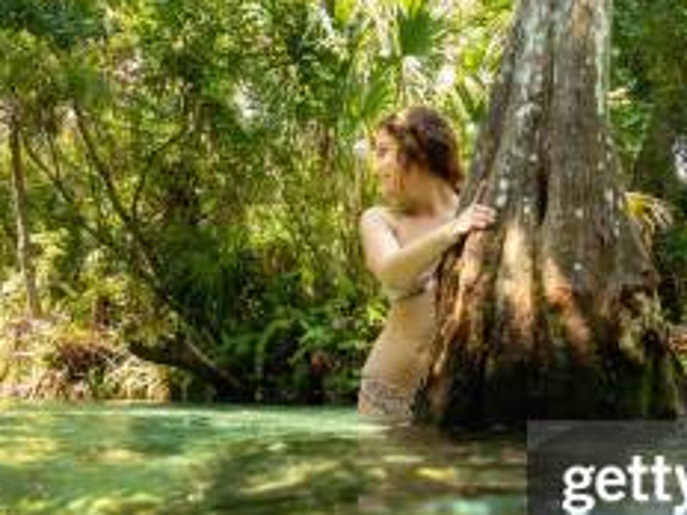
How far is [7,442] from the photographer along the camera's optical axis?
3852 mm

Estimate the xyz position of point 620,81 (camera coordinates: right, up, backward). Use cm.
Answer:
(461, 292, -1757)

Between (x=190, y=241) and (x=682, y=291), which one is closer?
(x=190, y=241)

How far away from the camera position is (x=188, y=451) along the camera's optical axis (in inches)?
140

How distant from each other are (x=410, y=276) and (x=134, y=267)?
757 cm

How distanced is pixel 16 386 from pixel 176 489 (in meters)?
9.60

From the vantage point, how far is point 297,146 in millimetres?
10837

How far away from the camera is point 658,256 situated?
1602cm

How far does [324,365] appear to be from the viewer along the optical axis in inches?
397

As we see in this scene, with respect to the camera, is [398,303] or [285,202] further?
[285,202]

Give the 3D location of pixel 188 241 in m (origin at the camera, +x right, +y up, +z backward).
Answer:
(-1.67, 0.17, -11.39)

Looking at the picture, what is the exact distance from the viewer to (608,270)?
13.2ft

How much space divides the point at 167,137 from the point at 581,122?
764 centimetres

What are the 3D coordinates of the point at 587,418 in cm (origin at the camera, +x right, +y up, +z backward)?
(93, -61, -395)

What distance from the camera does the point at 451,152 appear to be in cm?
479

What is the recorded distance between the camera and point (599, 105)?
4.31m

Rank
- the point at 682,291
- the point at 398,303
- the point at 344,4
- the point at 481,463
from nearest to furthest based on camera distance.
the point at 481,463 < the point at 398,303 < the point at 344,4 < the point at 682,291

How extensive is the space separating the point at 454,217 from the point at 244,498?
2.17 meters

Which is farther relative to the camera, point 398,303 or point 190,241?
point 190,241

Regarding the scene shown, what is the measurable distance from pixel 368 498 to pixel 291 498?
0.57 feet

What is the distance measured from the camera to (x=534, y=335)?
13.0ft

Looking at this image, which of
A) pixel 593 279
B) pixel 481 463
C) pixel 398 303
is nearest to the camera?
pixel 481 463

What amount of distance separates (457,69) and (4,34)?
419 cm
